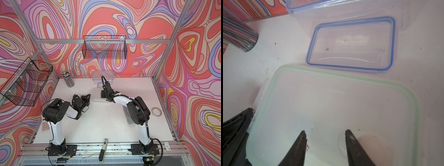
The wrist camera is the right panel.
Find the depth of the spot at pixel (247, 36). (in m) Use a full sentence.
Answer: The distance between the lens and the spot at pixel (247, 36) is 0.294 meters.
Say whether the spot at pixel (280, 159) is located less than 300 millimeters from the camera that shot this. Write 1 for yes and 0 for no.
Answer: 1
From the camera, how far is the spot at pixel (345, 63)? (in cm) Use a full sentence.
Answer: The z-distance from the camera to the spot at pixel (345, 63) is 19.9 centimeters.
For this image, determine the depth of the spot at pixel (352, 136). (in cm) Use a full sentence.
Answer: The distance from the camera to the spot at pixel (352, 136) is 8.5 centimeters.
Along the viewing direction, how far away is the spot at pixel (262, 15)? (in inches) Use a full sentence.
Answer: The distance between the lens and the spot at pixel (262, 15) is 14.8 inches.
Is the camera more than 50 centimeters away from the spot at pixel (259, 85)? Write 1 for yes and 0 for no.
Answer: 0
